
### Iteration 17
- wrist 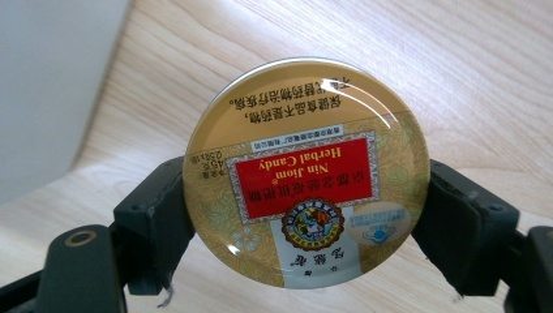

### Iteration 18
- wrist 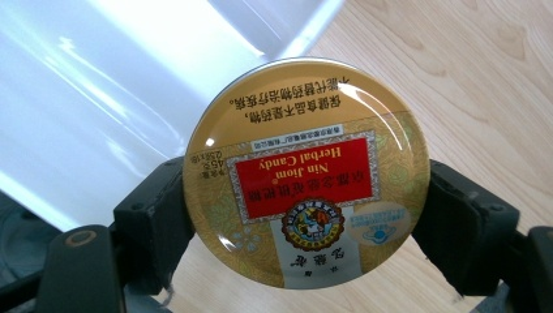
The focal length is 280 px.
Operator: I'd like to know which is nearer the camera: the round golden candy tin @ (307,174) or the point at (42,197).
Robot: the round golden candy tin @ (307,174)
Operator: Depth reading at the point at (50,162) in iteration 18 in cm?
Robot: 24.6 cm
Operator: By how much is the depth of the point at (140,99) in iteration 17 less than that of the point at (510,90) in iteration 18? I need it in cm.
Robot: 10.2 cm
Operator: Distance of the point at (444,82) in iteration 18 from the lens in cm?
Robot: 26.1 cm
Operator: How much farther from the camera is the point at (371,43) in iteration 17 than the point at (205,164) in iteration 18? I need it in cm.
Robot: 8.0 cm
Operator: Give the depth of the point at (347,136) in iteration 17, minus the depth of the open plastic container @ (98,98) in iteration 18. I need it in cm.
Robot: -16.4 cm
